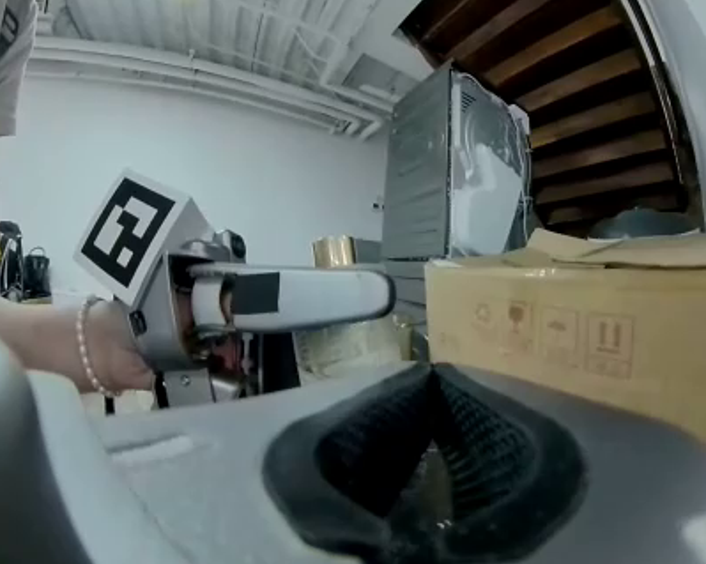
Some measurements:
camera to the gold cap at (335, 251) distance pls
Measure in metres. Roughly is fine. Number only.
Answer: 0.18
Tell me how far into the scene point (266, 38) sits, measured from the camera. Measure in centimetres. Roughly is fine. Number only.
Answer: 168
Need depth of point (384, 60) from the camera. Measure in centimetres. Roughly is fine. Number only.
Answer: 154
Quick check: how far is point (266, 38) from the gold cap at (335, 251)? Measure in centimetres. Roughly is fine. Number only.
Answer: 256
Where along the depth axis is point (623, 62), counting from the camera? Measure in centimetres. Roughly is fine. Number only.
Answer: 61
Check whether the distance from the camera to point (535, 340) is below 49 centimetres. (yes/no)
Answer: Yes
